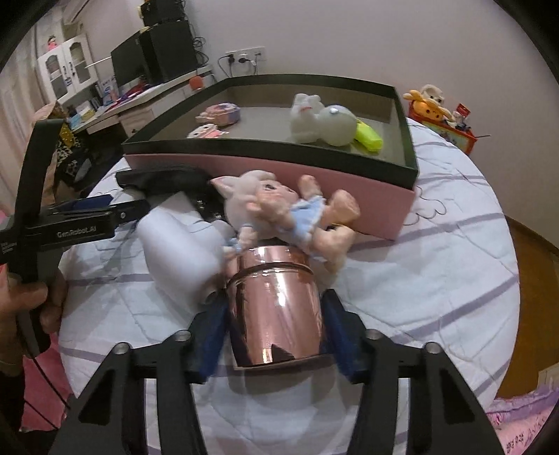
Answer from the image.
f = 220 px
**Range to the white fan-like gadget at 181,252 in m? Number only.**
0.099

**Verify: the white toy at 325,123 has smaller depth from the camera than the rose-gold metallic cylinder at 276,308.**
no

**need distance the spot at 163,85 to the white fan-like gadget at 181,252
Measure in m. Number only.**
1.125

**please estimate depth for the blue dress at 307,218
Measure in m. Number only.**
0.107

